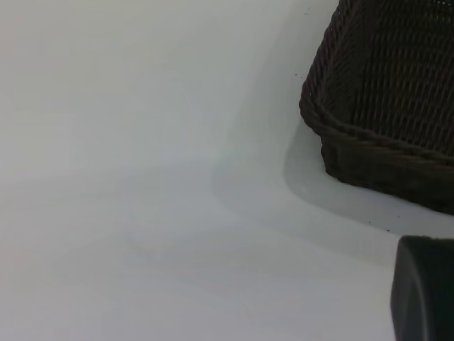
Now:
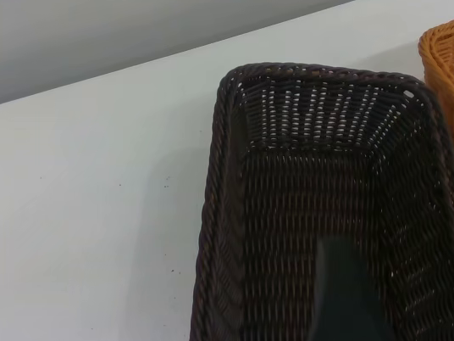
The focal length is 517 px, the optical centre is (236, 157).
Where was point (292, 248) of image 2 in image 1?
[409, 76]
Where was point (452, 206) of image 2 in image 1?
out of view
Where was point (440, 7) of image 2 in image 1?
out of view
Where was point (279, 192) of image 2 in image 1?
[410, 32]
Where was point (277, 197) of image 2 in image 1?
[407, 36]
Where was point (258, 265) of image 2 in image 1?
[374, 82]
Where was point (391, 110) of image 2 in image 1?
out of view
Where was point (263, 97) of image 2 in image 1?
out of view
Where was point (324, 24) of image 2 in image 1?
out of view
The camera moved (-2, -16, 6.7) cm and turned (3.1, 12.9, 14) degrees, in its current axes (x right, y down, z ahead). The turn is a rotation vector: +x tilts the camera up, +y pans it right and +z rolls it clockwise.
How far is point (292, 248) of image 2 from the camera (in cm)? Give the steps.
Same point in image 1: (409, 76)
Lens distortion: small
With the camera's turn undone = (409, 76) rotated by (-3.1, -12.9, -14) degrees = (267, 84)
Disparity in y = 84 - 248 = -164 px
Pixels from centre = 84 - 157 = -73 px
Depth = (focal length · move down - pixels from centre · move ahead) / disparity = (517 · (-16) - (-73) · 6.7) / (-164) = (-8272 - (-489.1)) / (-164) = -7782.9 / (-164) = 47.5 cm
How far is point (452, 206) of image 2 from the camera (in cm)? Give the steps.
Same point in image 1: out of view, so can't triangulate
Estimated depth ≈ 40.9 cm
